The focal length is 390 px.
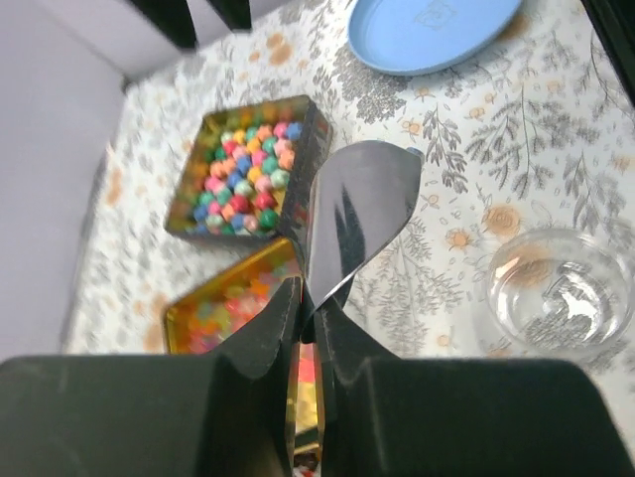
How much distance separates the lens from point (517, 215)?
32.8 centimetres

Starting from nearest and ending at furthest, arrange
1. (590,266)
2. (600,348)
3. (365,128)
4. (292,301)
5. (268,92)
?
(292,301) < (600,348) < (590,266) < (365,128) < (268,92)

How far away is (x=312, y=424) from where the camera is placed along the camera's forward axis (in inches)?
13.20

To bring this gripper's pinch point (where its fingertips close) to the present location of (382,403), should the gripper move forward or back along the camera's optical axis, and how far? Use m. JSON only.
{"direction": "back", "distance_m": 0.111}

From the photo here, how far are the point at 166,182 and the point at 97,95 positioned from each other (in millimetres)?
306

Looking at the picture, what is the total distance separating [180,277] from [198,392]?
486mm

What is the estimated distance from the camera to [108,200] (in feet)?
2.127

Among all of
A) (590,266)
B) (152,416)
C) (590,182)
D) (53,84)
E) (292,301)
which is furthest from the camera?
(53,84)

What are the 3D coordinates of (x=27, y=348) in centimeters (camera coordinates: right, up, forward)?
(-40.4, -15.2, 55.0)

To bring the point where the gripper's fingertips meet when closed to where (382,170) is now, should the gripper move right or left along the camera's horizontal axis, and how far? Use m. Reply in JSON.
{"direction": "right", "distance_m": 0.030}

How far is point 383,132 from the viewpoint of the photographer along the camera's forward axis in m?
0.429

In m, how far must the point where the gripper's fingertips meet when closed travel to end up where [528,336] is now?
0.226

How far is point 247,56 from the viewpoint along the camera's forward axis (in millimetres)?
611

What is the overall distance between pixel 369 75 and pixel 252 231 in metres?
0.236

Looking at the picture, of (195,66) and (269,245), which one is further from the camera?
(195,66)

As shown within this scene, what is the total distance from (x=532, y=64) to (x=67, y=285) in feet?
2.303

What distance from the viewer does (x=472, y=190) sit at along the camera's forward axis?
35.5 centimetres

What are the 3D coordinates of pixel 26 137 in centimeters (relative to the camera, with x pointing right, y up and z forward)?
(-45.3, 16.6, 61.4)

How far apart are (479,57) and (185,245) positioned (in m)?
0.411

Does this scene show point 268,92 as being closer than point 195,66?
Yes

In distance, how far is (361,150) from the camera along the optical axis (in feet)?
0.535

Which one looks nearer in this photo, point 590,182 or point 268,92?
point 590,182

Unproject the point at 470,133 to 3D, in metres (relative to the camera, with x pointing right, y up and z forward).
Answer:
(0.157, 0.106, 0.377)

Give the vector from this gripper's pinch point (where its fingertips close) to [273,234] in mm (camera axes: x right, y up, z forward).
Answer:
(-34, 26, 229)

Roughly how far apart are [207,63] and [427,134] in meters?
0.440

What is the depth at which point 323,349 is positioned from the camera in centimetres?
8.6

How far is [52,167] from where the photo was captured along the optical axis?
0.646 metres
